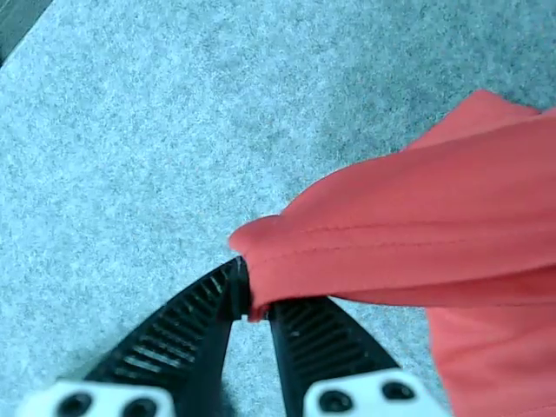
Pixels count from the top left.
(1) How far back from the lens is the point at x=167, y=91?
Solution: The depth is 10.6 inches.
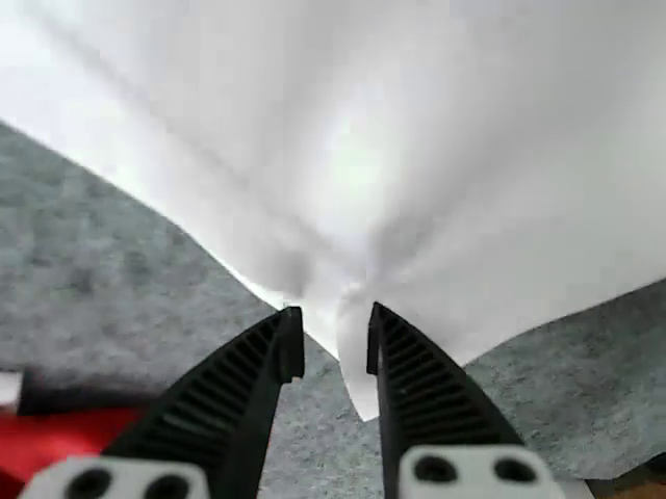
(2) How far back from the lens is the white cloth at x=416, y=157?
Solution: The depth is 4.7 inches.
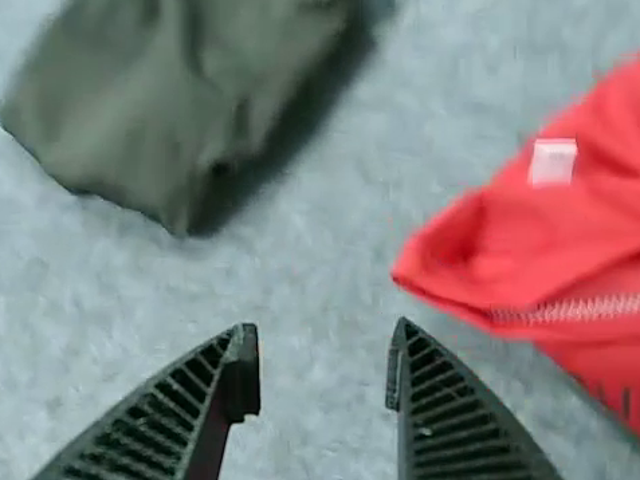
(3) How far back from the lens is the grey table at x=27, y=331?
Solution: The depth is 12.7 inches.
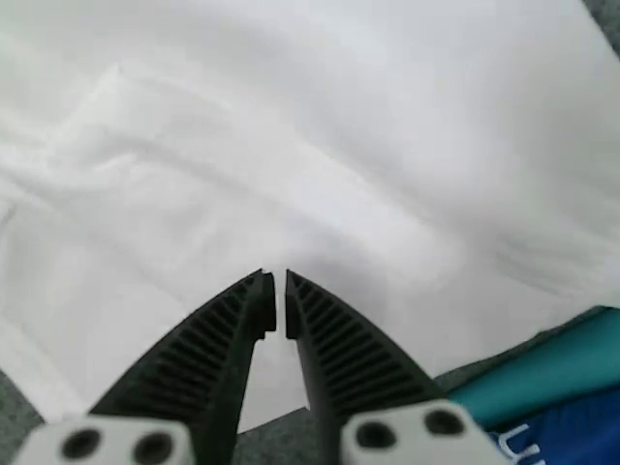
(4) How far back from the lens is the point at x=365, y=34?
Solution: The depth is 4.9 inches.
